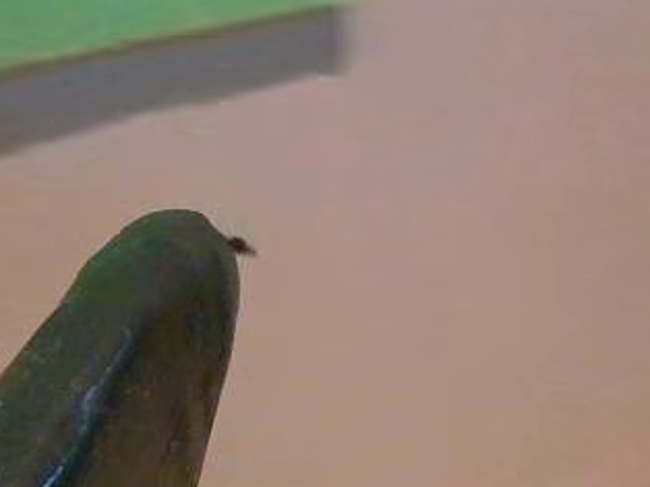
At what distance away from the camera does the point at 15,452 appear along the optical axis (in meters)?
0.064

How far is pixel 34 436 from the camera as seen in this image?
0.213ft

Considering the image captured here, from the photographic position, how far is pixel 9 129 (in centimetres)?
39.2

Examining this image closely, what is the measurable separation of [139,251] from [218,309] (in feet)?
0.036

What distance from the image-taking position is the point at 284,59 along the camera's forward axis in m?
0.418

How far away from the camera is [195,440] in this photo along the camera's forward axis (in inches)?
3.55

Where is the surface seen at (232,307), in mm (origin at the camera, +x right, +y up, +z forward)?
(-10, -7, 102)

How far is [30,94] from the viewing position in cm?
38.4

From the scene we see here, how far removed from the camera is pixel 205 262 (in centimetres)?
9.2

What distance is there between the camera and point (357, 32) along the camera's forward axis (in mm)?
423

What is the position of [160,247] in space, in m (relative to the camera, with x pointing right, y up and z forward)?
(-0.016, 0.000, 0.090)

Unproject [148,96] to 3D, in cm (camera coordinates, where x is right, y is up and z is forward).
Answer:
(-8.1, 6.9, 40.4)

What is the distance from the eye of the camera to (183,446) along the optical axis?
85mm
